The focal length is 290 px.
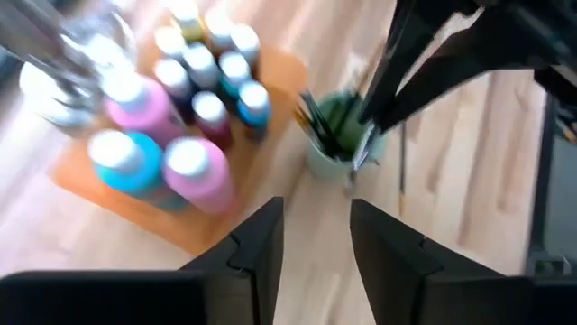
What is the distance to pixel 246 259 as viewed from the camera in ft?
0.206

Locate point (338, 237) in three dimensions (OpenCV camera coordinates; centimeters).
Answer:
(6.2, 9.3, 37.5)

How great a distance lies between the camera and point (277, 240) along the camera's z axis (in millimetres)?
87

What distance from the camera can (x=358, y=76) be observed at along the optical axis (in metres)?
0.448

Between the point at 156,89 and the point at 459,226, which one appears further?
the point at 459,226

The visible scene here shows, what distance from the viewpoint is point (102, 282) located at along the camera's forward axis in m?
0.035

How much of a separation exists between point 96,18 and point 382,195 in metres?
0.449

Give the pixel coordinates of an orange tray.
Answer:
(109, 193)

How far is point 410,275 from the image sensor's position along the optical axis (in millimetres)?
62

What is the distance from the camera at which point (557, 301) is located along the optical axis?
0.115 feet

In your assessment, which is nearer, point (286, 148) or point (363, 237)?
point (363, 237)

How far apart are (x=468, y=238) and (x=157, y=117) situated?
16.04 inches

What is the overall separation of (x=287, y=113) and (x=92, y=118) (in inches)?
9.67

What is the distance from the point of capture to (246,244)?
0.230 feet

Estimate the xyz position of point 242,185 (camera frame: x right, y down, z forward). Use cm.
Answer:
(-6.2, 2.7, 38.2)

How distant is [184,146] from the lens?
221mm

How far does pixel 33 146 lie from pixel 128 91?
0.242 meters

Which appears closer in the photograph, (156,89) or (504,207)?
(156,89)
